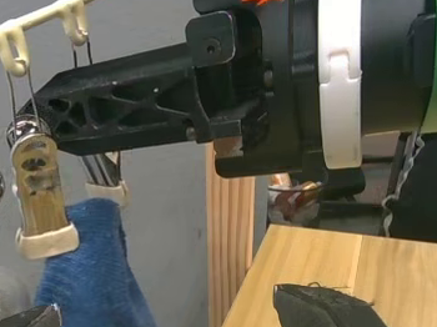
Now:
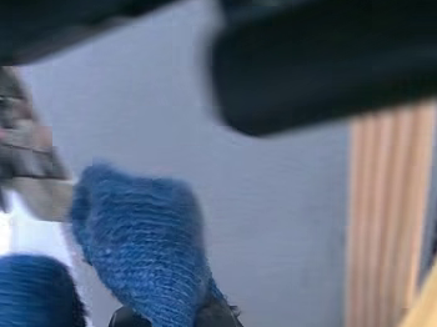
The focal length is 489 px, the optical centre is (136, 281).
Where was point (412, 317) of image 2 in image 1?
[252, 273]
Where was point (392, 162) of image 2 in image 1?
hidden
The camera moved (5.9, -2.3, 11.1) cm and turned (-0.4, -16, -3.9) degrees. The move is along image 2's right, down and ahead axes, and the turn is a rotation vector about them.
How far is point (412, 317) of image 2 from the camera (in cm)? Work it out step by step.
In image 1: (252, 273)
Lens distortion: small
With the camera's turn undone = (252, 273) rotated by (0.4, 16, 3.9) degrees = (411, 282)
Shift in y = 282 − 317 = -35 px
Pixels from centre = 282 − 281 = 1 px
Depth = (focal length × move down − pixels from centre × move ahead) ÷ shift = (489 × (-2.3) − 1 × 11.1) ÷ (-35) = (-1124.7 − 11.1) ÷ (-35) = -1135.8 ÷ (-35) = 32.5 cm
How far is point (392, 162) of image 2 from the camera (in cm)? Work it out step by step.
In image 1: hidden, so can't triangulate
Depth by eye ≈ 29.1 cm
